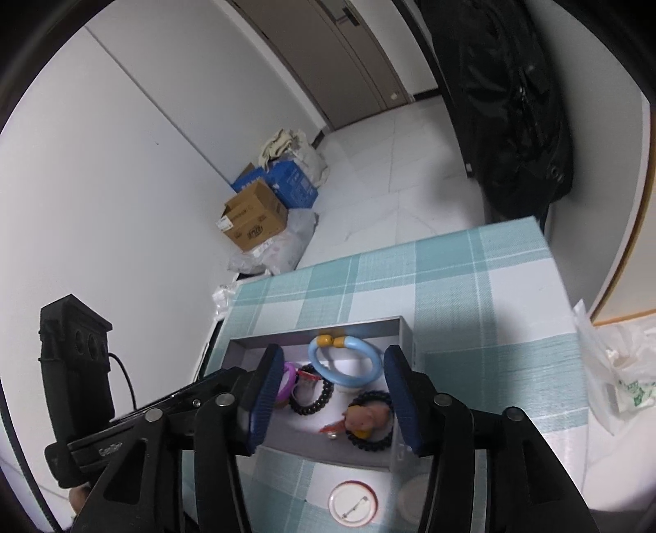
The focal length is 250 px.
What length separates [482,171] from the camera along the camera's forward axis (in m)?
0.339

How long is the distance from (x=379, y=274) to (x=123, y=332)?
3.156 feet

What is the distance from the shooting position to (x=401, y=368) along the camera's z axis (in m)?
0.094

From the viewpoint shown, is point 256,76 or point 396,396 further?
point 256,76

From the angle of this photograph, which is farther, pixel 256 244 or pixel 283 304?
pixel 256 244

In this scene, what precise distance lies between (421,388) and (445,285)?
16.2 cm

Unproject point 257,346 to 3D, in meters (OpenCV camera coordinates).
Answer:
(-0.079, 0.063, 0.244)

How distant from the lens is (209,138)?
43.04 inches

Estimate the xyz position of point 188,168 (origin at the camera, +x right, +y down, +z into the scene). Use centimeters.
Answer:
(-71.4, -56.7, 98.7)

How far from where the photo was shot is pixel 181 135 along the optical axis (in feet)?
3.066

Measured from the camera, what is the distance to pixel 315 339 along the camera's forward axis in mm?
194

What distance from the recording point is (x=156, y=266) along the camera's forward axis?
33.46 inches

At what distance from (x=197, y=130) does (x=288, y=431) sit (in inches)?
56.69

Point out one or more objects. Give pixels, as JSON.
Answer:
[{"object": "hair tie", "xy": [369, 418]}, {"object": "blue ring", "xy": [345, 363]}, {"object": "plastic bag", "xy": [615, 381]}, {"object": "badge", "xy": [353, 506]}]

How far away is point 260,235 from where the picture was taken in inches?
43.73

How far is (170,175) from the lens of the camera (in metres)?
0.905

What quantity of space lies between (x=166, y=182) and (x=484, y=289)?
4.015ft

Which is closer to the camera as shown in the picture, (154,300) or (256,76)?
(154,300)
